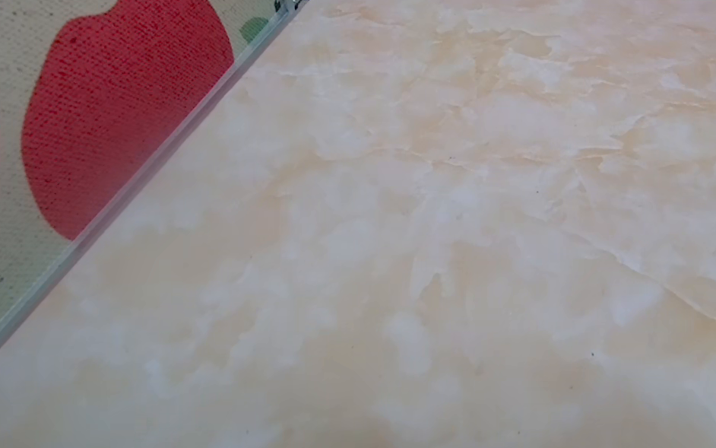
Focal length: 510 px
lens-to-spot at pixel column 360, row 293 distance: 214 mm
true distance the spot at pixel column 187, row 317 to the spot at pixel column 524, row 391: 135 mm
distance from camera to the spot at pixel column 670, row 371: 168 mm
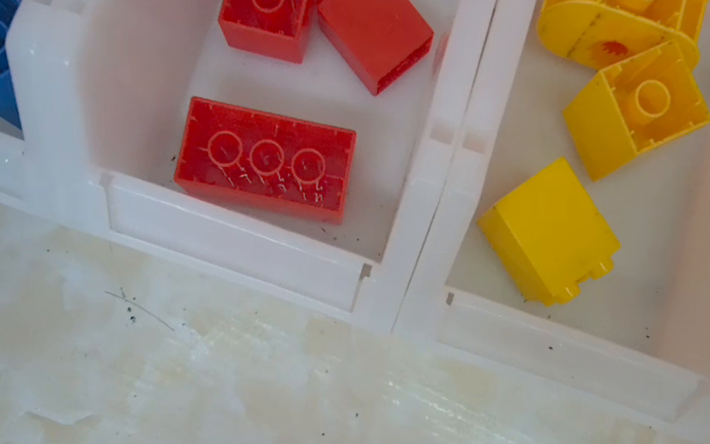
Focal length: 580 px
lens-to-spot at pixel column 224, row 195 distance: 221 mm
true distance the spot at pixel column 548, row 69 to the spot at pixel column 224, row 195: 147 mm
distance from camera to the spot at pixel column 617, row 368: 191 mm
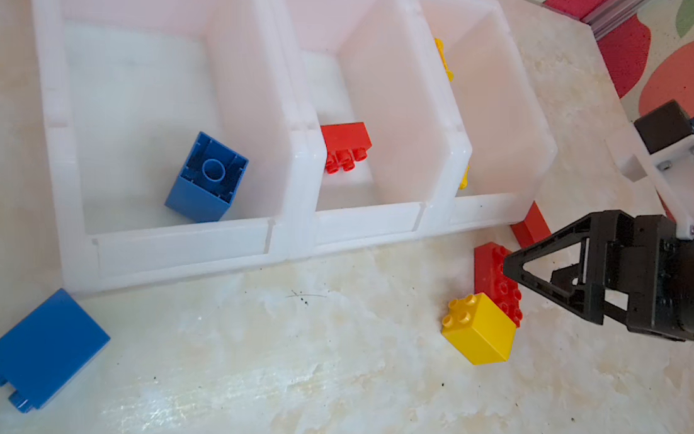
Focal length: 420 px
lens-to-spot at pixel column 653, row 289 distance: 272 mm
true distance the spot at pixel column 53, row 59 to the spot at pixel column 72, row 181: 50 mm
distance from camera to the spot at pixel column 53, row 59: 168 mm
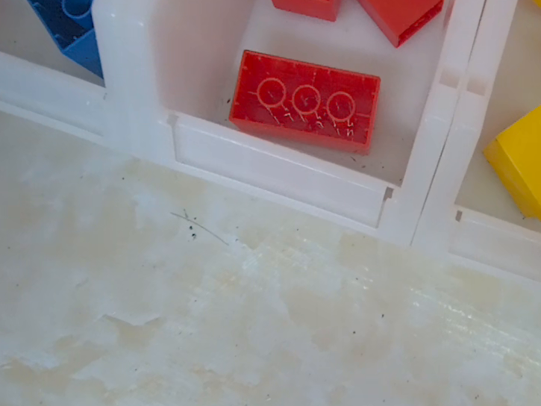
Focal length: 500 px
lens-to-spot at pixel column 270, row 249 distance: 253 mm
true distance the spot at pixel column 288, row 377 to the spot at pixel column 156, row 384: 61 mm
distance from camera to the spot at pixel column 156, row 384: 259 mm
